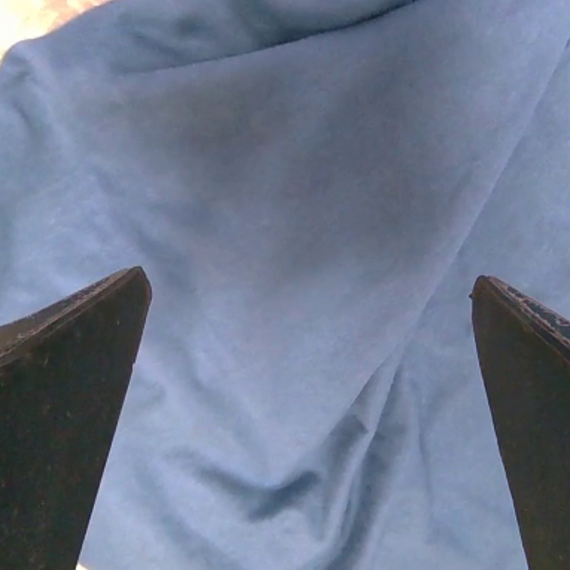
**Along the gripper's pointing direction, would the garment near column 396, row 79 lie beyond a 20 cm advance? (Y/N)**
N

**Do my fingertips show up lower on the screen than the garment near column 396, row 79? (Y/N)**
Y

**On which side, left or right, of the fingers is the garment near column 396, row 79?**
right

